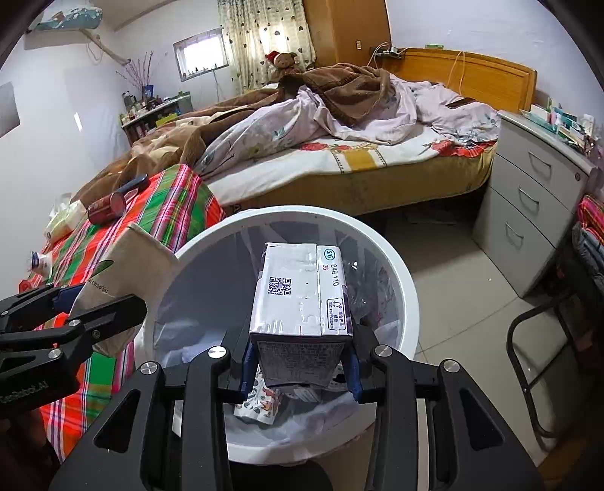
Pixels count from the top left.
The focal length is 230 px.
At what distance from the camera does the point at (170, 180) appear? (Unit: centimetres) roughly 41.8 cm
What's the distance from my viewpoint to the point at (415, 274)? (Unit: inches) roughly 29.4 in
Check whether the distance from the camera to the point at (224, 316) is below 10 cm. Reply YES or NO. NO
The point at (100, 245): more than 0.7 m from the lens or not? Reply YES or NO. NO
